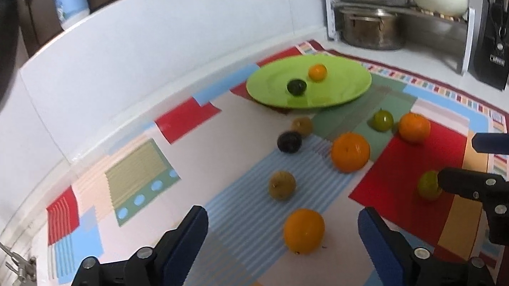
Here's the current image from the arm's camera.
Planning a pinch grasp: is the dark round fruit at x=290, y=140 narrower than the 50 mm finger gap? True or false? true
Need depth of the green plate from the camera. about 367 mm
Estimate the true distance between the green plate at x=347, y=79 and the steel pot at x=373, y=27. about 235 mm
Could you figure out which of the dark round fruit at x=290, y=140 and the steel pot at x=373, y=27 is farther away? the steel pot
